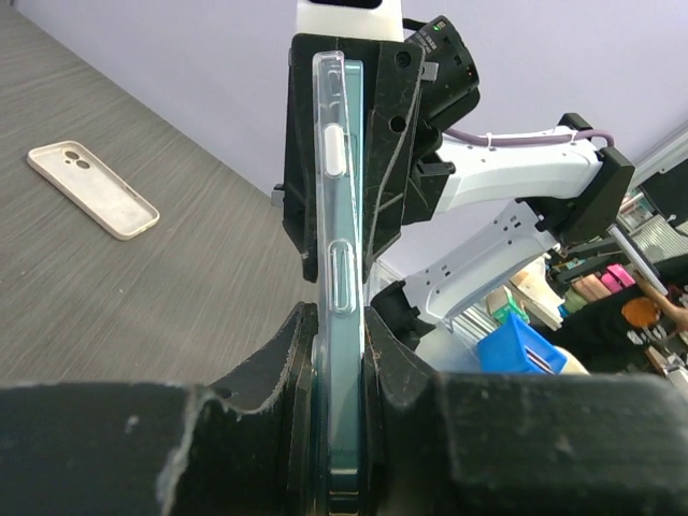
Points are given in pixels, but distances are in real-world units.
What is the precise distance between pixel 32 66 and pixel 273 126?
1.186 ft

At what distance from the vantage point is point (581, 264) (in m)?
1.46

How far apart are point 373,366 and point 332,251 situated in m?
0.03

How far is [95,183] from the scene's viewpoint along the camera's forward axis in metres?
0.53

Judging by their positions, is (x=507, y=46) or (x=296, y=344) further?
(x=507, y=46)

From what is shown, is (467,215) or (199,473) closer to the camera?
(199,473)

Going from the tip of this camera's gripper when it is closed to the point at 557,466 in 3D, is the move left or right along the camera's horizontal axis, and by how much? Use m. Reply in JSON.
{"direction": "right", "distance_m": 0.019}

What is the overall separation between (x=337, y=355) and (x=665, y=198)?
3.446 ft

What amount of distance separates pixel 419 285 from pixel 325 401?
0.49 m

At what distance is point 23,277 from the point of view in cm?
40.4

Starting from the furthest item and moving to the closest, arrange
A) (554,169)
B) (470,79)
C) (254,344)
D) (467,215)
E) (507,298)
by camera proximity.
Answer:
(507,298) → (467,215) → (254,344) → (554,169) → (470,79)

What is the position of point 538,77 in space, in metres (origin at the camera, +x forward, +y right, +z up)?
(0.696, 0.321, 0.304)

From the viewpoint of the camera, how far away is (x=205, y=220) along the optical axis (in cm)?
63.8

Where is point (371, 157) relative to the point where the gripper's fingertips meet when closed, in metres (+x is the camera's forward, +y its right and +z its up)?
(0.046, 0.016, 0.066)

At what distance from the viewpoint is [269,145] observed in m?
0.79

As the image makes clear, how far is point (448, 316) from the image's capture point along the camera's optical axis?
1.868ft

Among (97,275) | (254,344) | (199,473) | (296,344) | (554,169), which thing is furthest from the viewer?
(254,344)

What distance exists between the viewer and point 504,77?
2.297 feet

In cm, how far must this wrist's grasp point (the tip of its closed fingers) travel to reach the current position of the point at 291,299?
51.3

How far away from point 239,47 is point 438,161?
503 mm

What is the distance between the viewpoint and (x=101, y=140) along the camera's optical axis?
1.960 ft

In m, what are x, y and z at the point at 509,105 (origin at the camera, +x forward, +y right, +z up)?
(0.724, 0.283, 0.267)

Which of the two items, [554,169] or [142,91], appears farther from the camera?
[142,91]

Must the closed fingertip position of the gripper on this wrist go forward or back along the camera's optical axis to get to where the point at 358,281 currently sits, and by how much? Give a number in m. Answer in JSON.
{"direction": "back", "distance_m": 0.046}

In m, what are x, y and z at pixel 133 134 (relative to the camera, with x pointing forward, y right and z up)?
(0.654, -0.330, 0.196)

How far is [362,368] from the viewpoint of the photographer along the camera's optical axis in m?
0.09

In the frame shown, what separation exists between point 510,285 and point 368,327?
54.22 inches
